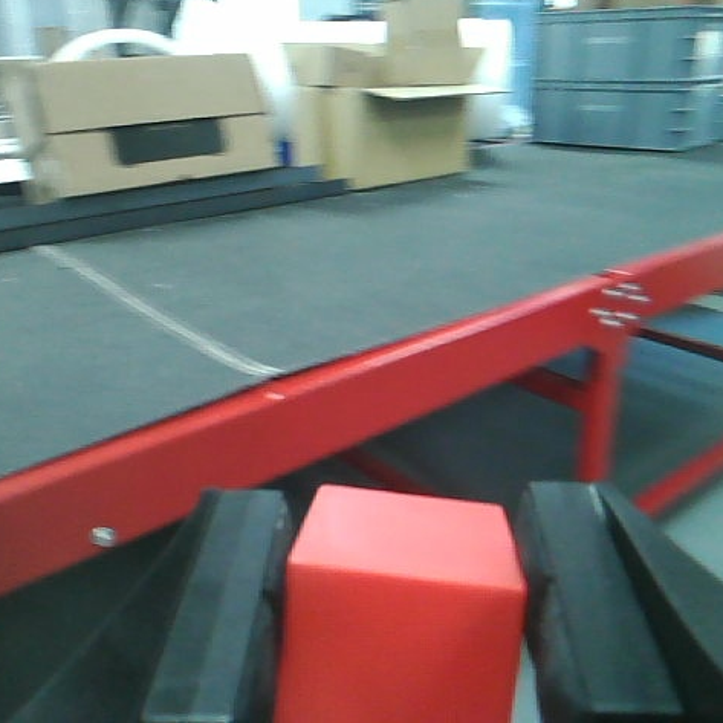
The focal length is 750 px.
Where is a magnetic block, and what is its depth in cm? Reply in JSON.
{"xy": [405, 641], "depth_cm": 10.0}
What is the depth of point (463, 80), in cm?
195.8
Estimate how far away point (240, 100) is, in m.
1.572
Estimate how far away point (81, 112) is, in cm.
138.4
